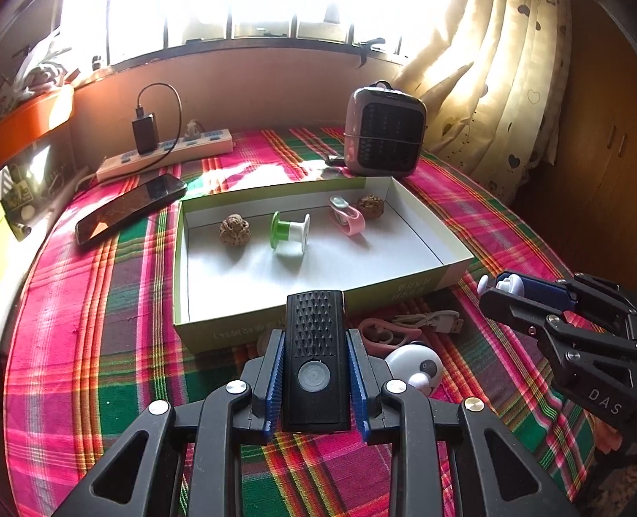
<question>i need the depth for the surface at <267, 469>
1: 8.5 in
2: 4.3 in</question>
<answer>2</answer>
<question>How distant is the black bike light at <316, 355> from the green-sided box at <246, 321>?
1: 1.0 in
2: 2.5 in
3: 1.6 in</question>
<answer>2</answer>
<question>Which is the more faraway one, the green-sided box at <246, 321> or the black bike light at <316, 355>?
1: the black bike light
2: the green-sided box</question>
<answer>2</answer>
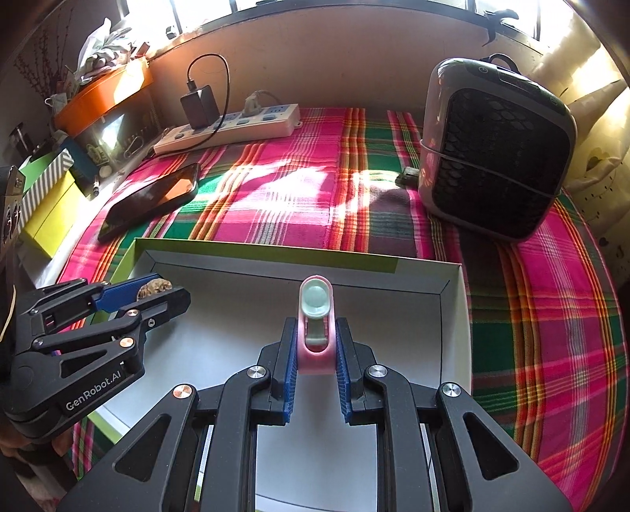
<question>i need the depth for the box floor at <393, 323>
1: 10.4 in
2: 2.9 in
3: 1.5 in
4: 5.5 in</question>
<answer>4</answer>
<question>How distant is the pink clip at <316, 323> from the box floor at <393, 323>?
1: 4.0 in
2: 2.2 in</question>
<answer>2</answer>
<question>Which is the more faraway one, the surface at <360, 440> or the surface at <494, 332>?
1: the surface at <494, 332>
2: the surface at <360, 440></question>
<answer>1</answer>
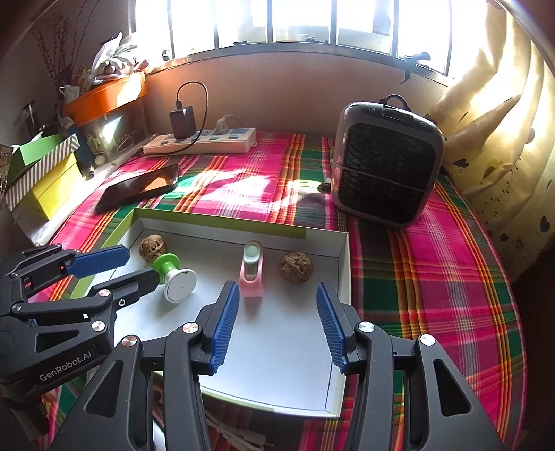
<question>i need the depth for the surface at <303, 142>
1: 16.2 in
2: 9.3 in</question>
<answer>1</answer>
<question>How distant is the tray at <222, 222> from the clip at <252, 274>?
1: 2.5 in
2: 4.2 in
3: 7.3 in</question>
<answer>1</answer>
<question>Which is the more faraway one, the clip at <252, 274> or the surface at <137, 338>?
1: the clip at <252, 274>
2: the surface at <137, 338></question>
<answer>1</answer>
